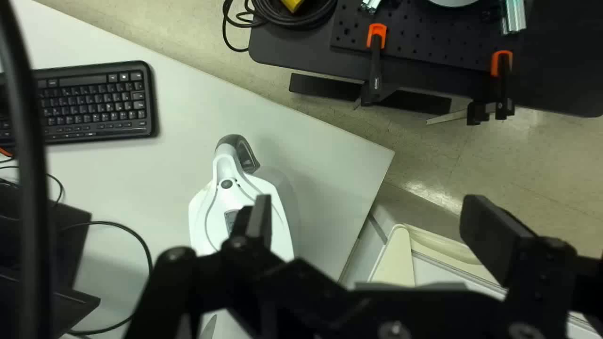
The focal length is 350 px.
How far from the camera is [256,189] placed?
47.3 cm

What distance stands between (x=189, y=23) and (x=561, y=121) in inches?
69.19

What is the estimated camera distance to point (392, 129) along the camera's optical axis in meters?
1.614

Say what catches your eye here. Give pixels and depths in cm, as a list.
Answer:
- pitcher (212, 217): 46.9 cm

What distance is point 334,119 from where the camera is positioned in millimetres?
1620

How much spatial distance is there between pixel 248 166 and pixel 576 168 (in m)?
1.707

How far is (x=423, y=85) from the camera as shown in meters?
0.600

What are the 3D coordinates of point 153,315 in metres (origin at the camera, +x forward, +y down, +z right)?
(0.084, 0.035, -0.036)

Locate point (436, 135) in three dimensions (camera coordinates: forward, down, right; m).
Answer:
(1.611, -0.167, 0.622)

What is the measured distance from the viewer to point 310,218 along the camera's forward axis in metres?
0.749

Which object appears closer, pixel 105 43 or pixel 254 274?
pixel 254 274

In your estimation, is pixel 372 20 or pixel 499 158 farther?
pixel 499 158

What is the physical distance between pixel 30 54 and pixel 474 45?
89.7cm

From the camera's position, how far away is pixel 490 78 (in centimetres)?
59.6

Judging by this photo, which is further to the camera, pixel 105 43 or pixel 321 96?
pixel 321 96

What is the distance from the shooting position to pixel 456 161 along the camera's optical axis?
162.1 centimetres

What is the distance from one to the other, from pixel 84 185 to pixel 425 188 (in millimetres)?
1379

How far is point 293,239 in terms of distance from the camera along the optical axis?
50.3 centimetres
